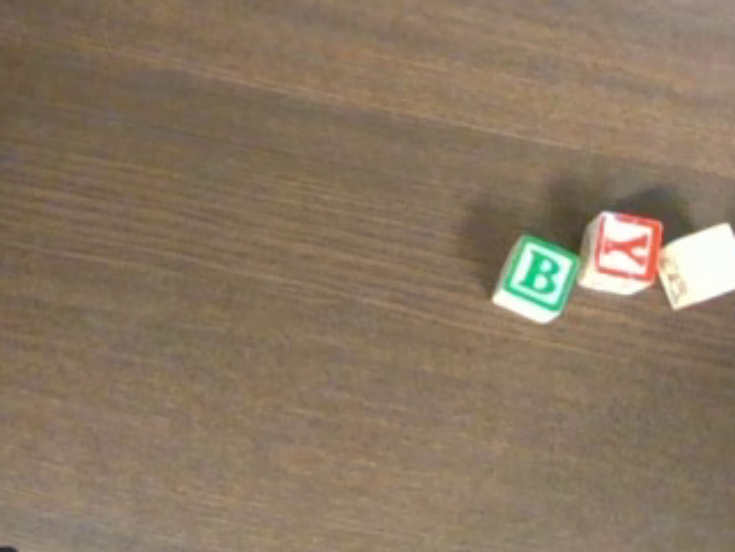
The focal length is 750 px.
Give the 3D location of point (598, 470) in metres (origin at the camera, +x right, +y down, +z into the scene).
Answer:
(0.114, 0.096, 0.358)

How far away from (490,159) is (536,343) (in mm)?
99

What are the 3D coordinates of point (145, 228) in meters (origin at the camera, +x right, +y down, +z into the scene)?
(-0.113, -0.023, 0.389)

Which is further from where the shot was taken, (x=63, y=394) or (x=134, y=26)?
(x=134, y=26)

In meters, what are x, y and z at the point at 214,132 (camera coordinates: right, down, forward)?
(-0.079, -0.074, 0.398)

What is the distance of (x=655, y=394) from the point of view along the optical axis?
0.364m

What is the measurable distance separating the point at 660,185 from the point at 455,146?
0.109 m

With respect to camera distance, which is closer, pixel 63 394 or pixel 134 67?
pixel 63 394

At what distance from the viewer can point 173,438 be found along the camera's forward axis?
367 mm

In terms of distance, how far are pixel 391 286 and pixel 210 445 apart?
0.390 feet

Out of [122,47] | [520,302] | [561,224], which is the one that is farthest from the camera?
[122,47]

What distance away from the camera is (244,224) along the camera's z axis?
388 mm

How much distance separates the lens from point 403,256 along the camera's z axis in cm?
38.2

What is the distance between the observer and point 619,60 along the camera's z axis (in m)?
0.401

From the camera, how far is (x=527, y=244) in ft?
1.144

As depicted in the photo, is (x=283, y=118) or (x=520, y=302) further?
(x=283, y=118)

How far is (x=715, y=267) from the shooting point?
0.345 meters

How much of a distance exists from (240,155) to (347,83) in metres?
0.068

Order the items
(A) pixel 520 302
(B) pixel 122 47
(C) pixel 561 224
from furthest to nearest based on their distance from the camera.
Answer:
(B) pixel 122 47
(C) pixel 561 224
(A) pixel 520 302

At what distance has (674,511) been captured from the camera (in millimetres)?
353

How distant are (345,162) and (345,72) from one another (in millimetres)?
50

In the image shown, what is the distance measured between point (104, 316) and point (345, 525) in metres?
0.159

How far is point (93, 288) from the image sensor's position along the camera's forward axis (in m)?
0.383
